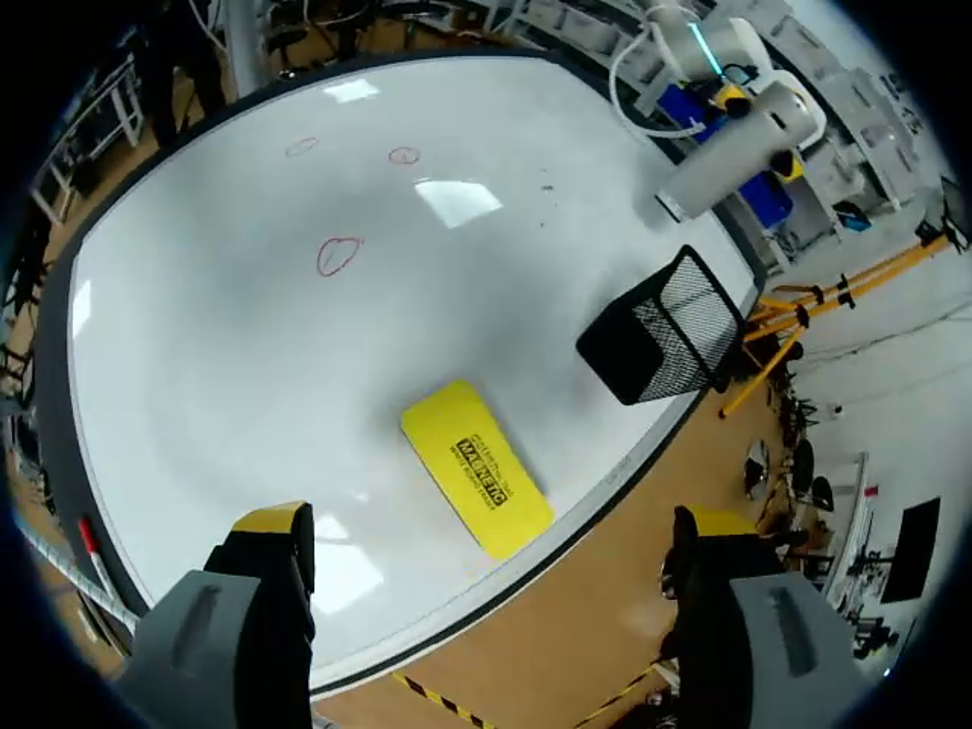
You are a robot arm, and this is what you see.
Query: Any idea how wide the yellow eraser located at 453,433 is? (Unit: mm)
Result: Probably around 48 millimetres.
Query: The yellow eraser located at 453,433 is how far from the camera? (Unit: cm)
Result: 18.0 centimetres from the camera.
